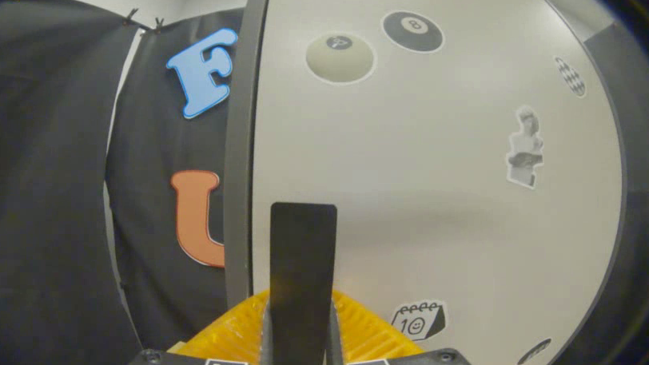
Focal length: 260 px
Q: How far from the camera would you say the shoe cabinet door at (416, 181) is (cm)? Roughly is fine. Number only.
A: 15
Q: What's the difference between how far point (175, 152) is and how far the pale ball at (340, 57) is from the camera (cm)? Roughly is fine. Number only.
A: 58
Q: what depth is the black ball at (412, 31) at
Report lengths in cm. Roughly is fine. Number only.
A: 15
